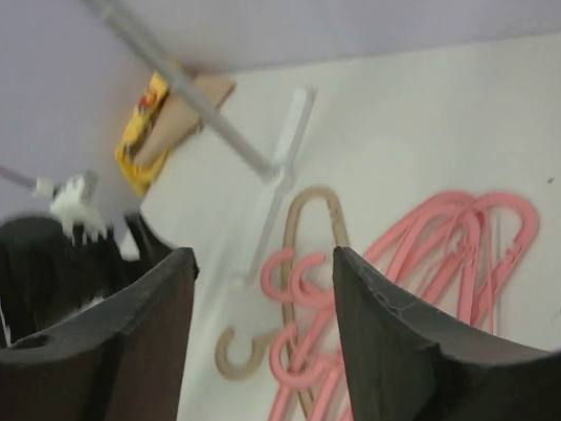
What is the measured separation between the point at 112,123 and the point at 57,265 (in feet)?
1.972

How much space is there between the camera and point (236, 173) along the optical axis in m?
0.812

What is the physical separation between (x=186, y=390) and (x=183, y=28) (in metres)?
0.658

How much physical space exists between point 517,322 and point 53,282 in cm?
46.9

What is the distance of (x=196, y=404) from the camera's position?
622 millimetres

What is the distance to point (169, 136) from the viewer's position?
3.034ft

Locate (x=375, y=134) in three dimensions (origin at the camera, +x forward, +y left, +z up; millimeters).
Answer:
(692, -144, 116)

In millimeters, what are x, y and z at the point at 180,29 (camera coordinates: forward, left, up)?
(884, 199, 358)

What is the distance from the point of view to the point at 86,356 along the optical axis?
62 millimetres

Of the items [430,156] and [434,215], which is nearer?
[434,215]

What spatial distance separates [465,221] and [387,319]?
0.502 metres

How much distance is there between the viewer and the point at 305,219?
26.96 inches

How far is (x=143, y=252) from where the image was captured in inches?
20.09

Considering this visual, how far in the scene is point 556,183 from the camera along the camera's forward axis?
523 mm

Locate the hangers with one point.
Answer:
(445, 249)

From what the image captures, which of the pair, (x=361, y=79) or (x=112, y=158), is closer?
(x=361, y=79)

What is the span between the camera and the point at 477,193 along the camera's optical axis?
565mm
